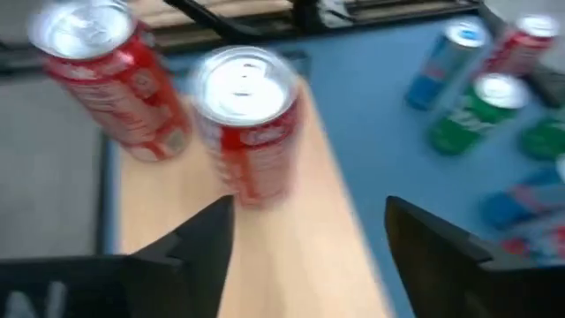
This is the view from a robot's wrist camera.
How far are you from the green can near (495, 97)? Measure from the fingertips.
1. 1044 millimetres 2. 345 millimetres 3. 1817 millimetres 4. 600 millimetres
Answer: 2
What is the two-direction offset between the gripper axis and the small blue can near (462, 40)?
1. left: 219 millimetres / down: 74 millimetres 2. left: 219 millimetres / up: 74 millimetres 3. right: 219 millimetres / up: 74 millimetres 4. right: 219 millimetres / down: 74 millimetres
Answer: 3
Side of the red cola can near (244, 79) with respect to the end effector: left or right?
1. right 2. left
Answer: 2
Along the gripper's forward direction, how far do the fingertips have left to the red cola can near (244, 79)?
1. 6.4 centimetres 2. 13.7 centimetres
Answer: 1
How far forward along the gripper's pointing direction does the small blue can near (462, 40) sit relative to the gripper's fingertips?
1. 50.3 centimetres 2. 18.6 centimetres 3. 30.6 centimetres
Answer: 3
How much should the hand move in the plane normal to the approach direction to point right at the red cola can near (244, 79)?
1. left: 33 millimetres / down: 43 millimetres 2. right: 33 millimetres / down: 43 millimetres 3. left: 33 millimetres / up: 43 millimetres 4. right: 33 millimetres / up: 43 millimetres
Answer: 3
